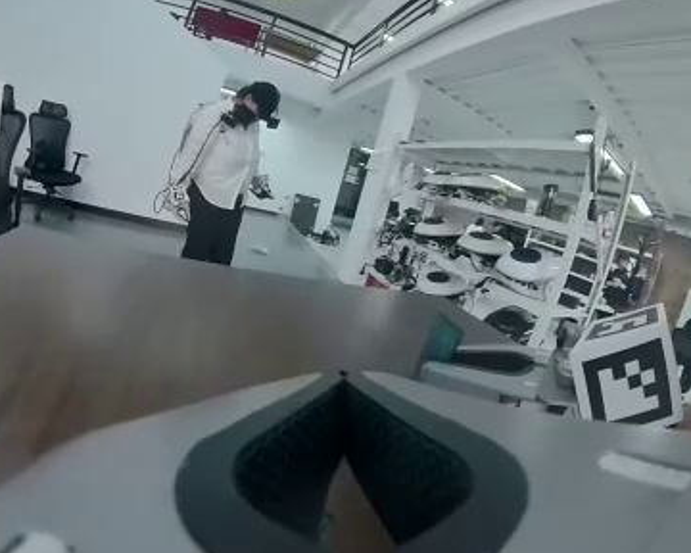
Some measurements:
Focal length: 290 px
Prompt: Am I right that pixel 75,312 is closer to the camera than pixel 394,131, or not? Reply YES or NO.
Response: YES

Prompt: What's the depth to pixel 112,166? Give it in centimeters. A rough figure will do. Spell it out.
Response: two hundred fifty-four centimetres

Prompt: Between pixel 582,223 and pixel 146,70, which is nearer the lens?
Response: pixel 582,223

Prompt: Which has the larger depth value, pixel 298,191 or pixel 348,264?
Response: pixel 298,191

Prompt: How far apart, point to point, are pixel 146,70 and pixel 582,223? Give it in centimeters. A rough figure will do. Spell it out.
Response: three hundred ninety-nine centimetres

